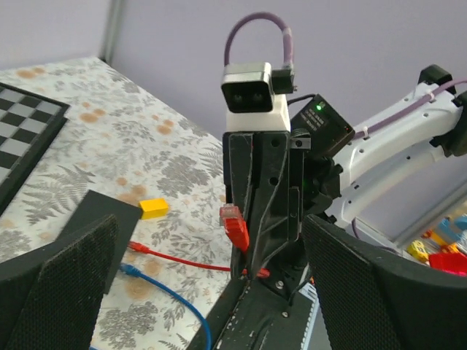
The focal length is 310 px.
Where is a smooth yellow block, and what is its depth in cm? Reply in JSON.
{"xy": [155, 207], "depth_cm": 57.4}
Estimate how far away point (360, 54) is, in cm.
70.1
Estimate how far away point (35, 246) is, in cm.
45.7
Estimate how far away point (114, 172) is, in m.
0.630
